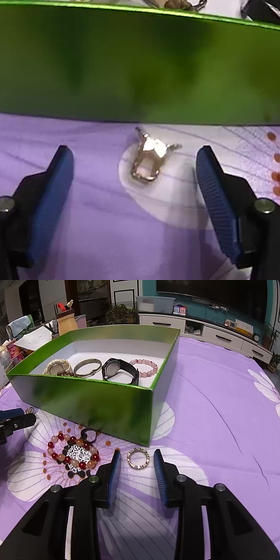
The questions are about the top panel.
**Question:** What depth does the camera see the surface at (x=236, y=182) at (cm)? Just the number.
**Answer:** 9.6

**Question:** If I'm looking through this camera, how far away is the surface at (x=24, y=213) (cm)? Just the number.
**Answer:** 8.0

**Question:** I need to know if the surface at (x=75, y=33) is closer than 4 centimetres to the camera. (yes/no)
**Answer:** no

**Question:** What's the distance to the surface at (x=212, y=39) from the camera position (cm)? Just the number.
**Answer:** 8.9

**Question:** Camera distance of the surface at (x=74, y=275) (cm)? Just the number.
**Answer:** 11.0

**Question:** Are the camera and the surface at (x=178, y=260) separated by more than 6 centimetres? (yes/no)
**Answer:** yes

